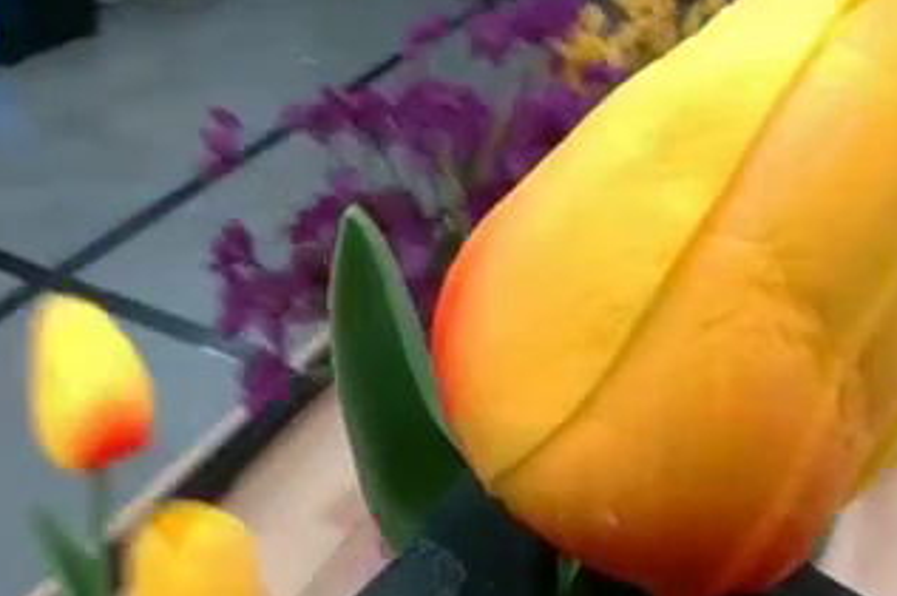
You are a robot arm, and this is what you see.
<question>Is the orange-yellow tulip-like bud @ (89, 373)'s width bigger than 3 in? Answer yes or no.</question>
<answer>no</answer>
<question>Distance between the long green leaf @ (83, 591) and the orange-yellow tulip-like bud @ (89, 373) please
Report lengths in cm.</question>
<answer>6.7 cm</answer>
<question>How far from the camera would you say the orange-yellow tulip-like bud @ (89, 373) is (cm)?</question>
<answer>24.6 cm</answer>
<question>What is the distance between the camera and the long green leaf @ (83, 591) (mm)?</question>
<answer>263 mm</answer>
